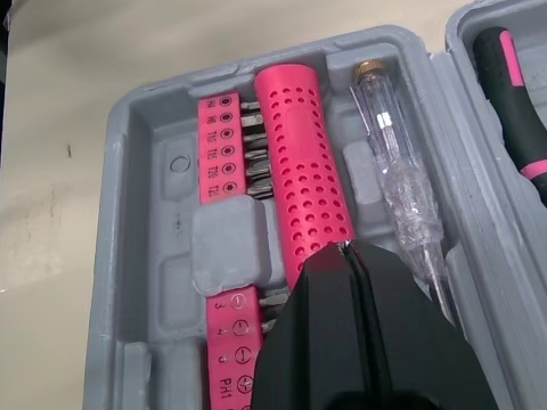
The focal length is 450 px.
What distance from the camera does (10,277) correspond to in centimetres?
17.4

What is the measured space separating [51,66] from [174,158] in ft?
0.331

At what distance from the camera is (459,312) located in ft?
0.392

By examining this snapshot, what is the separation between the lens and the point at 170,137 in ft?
0.594

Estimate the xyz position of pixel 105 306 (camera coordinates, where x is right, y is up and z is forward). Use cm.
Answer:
(-4.9, -3.0, 13.7)

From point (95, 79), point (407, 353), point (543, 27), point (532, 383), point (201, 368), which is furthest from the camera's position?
point (95, 79)

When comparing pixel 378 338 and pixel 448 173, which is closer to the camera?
pixel 378 338

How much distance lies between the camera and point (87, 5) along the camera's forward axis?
0.817ft

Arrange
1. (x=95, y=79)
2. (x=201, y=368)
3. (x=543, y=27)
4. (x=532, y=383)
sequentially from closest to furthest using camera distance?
1. (x=532, y=383)
2. (x=201, y=368)
3. (x=543, y=27)
4. (x=95, y=79)

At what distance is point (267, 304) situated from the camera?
0.437ft

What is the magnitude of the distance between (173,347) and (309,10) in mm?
152

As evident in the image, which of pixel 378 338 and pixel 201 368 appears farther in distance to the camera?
pixel 201 368

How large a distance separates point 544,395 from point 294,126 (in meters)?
0.104

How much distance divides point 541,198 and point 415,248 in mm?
39

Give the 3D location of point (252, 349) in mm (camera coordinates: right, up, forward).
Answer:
(-6, -40, 125)

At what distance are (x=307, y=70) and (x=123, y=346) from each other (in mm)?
111

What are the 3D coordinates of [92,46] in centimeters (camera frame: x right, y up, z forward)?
(-8.8, 7.8, 22.9)

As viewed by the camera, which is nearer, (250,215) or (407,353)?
(407,353)

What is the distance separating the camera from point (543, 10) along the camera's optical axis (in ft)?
0.523

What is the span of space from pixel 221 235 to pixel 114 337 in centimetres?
4.3

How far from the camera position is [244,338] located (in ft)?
0.416

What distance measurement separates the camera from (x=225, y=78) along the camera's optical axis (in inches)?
6.77

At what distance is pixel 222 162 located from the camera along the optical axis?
15.8 cm
